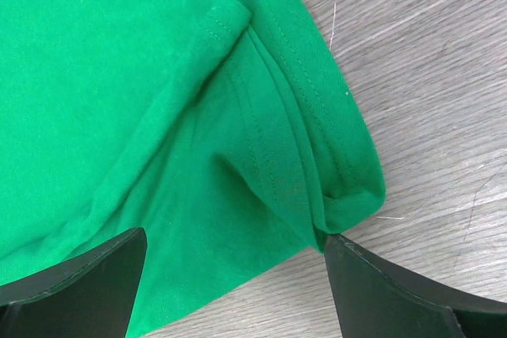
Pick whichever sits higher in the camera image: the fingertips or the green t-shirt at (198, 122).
the green t-shirt at (198, 122)

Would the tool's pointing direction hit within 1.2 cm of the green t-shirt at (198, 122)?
no

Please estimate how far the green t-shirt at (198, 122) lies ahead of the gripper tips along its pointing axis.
6.7 cm

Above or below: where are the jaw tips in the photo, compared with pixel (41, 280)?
above

